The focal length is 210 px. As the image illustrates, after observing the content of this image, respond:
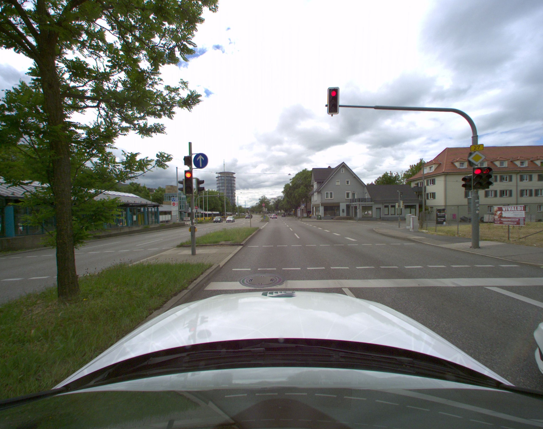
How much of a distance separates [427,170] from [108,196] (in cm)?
5527

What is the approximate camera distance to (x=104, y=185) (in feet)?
11.3

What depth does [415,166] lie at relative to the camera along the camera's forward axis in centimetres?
5442

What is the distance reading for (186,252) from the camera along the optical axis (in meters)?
8.54

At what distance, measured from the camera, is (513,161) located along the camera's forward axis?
39.7 meters

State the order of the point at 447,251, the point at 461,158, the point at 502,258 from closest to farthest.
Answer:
the point at 502,258, the point at 447,251, the point at 461,158

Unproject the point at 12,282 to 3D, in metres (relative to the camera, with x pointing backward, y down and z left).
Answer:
(-5.46, 1.74, 6.67)

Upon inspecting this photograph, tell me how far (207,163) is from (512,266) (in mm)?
10023

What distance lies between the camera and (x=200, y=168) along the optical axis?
25.7ft

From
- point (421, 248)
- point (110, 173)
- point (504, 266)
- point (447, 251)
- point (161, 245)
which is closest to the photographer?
point (110, 173)

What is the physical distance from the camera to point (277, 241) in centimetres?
1123

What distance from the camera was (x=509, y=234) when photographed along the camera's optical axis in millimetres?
10510

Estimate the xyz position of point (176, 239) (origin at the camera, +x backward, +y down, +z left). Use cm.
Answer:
(-1387, 167, 636)

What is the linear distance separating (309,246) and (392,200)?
36657 millimetres

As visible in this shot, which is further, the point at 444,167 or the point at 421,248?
the point at 444,167

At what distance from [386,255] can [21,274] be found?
11540 mm

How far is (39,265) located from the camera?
25.3 feet

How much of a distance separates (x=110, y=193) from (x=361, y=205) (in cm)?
4087

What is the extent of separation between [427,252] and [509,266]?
231 centimetres

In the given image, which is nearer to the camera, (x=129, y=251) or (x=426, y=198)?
(x=129, y=251)

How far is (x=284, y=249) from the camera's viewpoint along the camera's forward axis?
884 cm

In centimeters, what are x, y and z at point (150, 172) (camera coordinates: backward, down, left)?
(-391, -79, 227)

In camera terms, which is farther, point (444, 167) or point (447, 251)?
point (444, 167)
